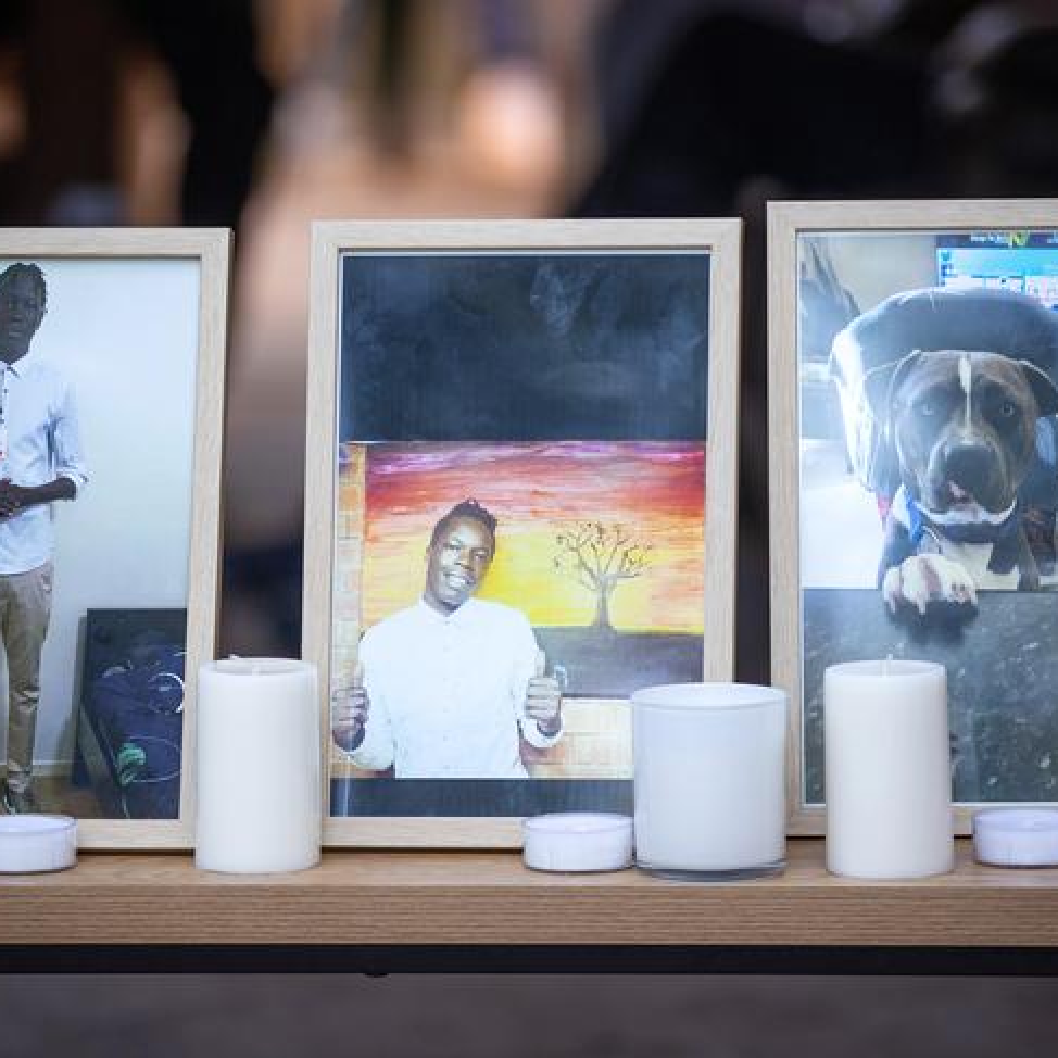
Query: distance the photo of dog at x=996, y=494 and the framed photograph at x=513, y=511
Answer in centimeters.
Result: Best guess: 26.7 centimeters.
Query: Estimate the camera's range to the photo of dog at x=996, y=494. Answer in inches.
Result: Close to 63.3 inches.
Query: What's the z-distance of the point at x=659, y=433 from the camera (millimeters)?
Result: 1610 millimeters.
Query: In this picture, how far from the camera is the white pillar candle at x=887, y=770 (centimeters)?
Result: It's 151.7 centimeters away.
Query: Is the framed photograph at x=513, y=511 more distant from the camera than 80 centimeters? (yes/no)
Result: Yes.
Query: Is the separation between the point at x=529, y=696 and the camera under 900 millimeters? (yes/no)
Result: No.
